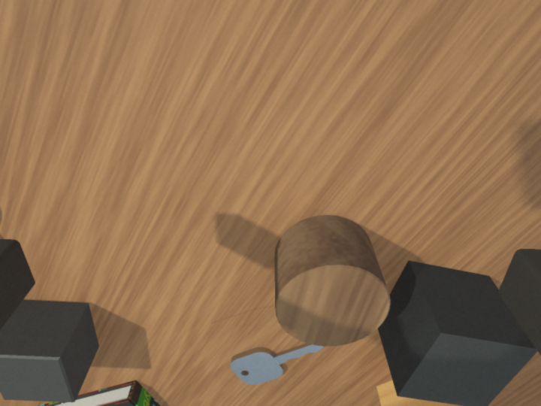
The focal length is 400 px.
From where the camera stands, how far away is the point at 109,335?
182 millimetres

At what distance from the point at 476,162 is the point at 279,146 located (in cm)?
6.8

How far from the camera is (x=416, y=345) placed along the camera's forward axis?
0.461 ft

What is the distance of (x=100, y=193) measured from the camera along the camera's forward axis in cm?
14.2

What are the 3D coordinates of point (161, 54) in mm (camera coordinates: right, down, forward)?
(-32, -44, 117)

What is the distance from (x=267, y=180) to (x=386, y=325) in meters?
0.082

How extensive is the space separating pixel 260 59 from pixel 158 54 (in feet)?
0.098

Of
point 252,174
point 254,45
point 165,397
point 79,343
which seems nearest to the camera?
point 254,45

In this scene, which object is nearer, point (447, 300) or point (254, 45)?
point (254, 45)

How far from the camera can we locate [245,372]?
7.68 inches

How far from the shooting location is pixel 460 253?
0.157 m

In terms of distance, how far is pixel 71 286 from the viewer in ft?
0.545

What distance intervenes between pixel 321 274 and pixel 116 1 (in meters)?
0.098

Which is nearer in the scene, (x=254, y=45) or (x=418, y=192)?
(x=254, y=45)

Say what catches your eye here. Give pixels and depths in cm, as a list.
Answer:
- key (266, 362): 18.8 cm
- cylinder (328, 282): 12.6 cm
- block (451, 337): 12.9 cm
- cube (46, 351): 14.9 cm

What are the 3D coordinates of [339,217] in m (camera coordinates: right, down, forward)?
(0.025, 0.005, 0.146)

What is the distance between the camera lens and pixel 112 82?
0.121 meters

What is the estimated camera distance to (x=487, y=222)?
0.149 m
